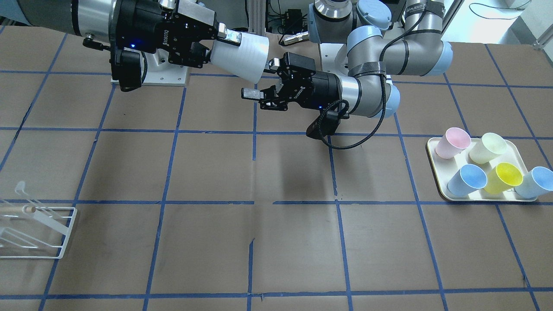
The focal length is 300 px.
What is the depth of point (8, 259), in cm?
74.2
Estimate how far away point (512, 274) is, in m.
0.791
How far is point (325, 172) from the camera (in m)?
0.910
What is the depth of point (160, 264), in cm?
75.9
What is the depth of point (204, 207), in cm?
83.8
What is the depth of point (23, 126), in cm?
94.1
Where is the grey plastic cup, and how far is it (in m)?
(248, 61), 0.492 m
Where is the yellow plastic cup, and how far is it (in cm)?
(504, 176), 88.2 cm
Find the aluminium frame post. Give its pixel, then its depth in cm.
(256, 8), 109.0 cm
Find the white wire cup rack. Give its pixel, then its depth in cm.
(61, 219), 79.7 cm
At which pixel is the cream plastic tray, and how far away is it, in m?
(496, 179), 0.849 m
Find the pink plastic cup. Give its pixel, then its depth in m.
(455, 140), 0.938 m
